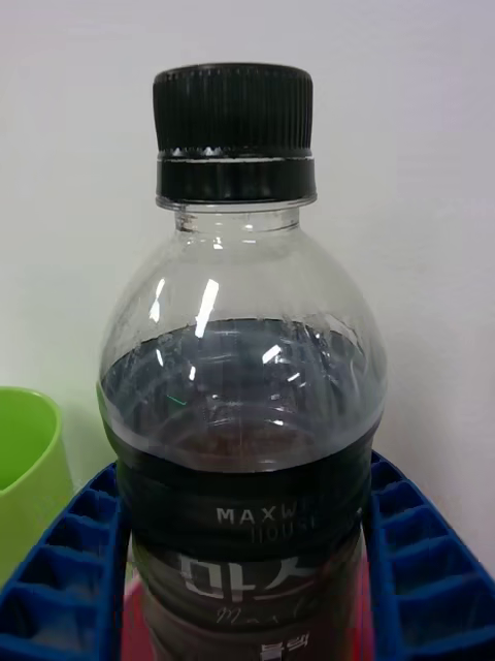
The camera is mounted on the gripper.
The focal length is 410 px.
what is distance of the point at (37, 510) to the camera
Roughly 0.292 m.
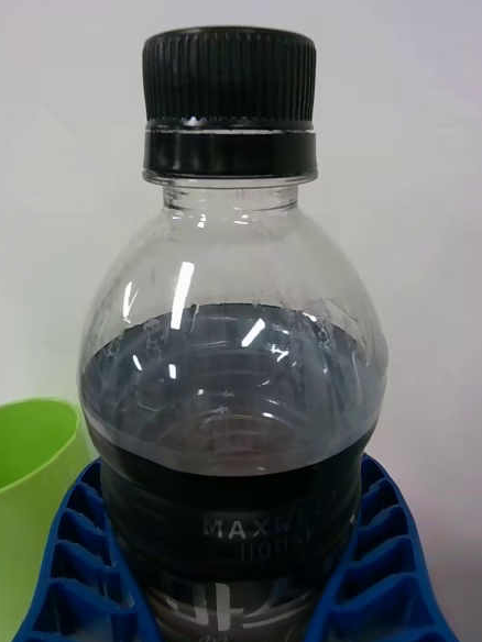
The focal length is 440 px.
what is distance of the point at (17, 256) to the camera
Roughly 0.458 m.
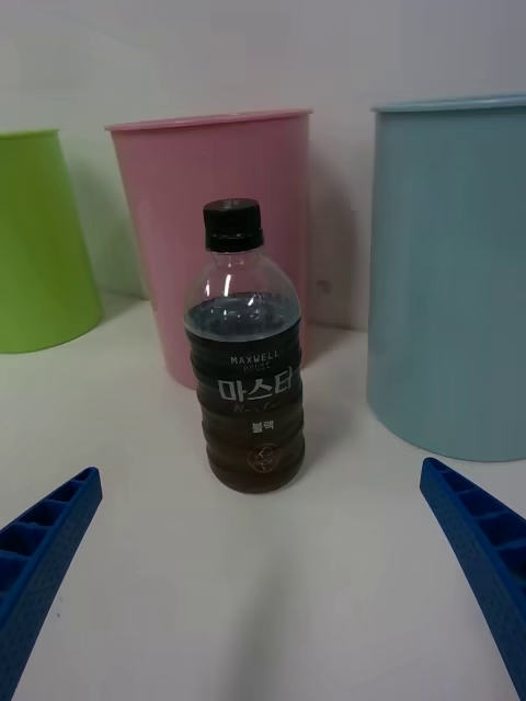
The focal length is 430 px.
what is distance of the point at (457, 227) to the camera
Roughly 0.230 m.
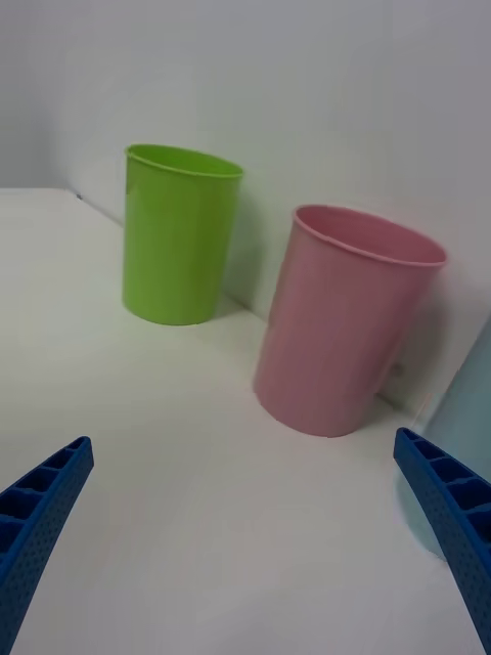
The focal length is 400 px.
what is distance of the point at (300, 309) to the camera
Roughly 0.402 m.
